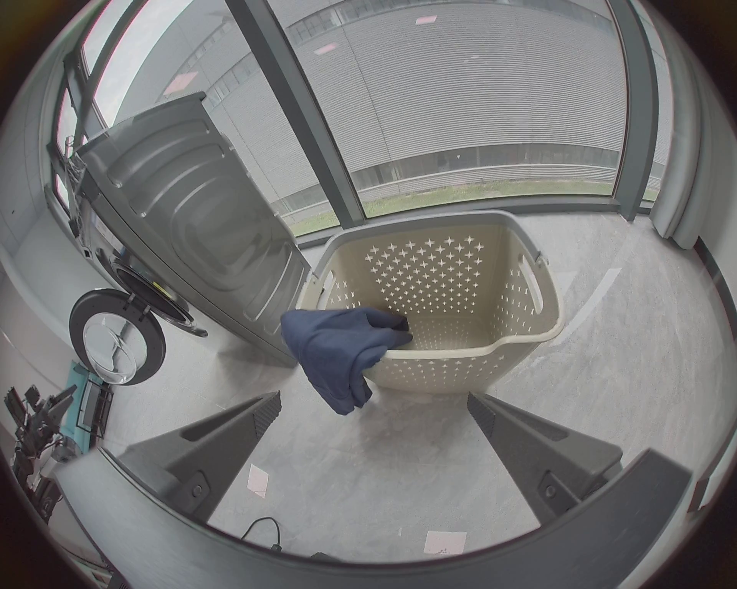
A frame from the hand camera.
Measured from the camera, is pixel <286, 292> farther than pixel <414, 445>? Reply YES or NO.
YES.
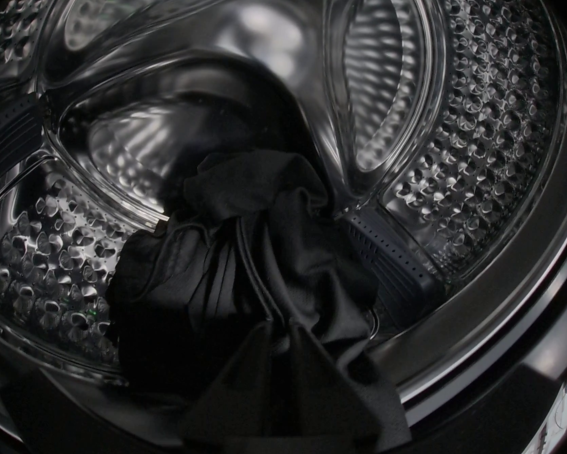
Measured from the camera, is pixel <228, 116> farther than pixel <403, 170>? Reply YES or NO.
NO.
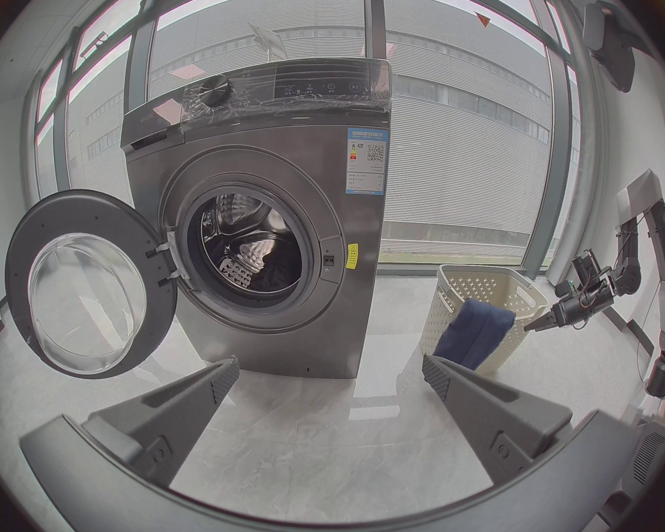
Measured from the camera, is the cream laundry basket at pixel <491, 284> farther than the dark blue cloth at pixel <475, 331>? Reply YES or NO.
YES.
